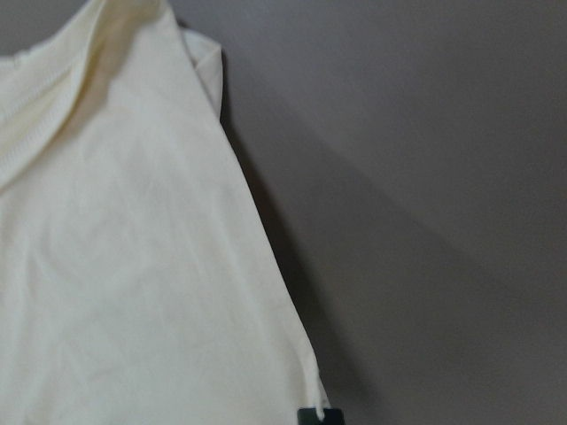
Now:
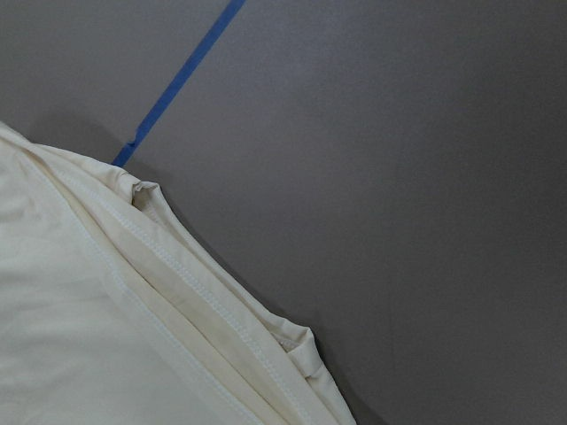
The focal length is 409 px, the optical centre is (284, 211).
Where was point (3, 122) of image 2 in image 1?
out of view
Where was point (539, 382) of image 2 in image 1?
out of view
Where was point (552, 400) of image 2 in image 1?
out of view
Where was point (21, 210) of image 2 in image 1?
out of view
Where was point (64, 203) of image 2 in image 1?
out of view
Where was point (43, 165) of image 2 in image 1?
out of view
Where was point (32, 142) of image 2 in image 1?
out of view
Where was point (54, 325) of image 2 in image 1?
out of view
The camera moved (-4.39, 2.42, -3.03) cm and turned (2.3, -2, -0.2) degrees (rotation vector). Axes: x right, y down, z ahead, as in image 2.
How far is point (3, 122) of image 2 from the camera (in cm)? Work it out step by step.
In image 1: out of view, so can't triangulate
Depth by eye ~ 36.0 cm
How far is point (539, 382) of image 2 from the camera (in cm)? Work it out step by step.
In image 1: out of view, so can't triangulate
Depth by eye ~ 22.2 cm
